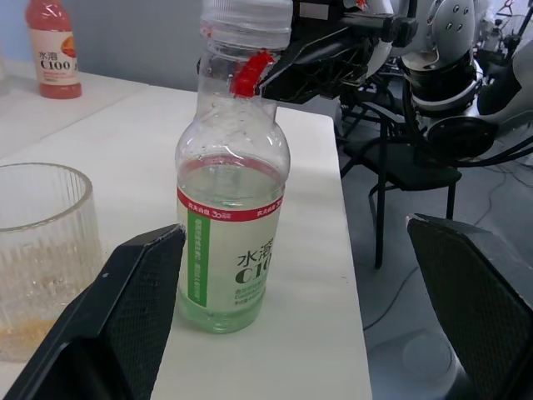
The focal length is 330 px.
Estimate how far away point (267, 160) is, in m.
0.160
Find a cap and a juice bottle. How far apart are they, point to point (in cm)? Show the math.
Cap: at (258, 24), depth: about 13.1 cm
Juice bottle: at (47, 16), depth: about 49.9 cm
Difference across the image: about 38.8 cm
Depth difference = 49.9 - 13.1 = 36.8 cm
Straight-line distance = sqrt(difference across the image^2 + depth difference^2) = sqrt(38.8^2 + 36.8^2) = 53.5 cm
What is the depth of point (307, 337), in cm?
22.4
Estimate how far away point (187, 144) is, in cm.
16.7
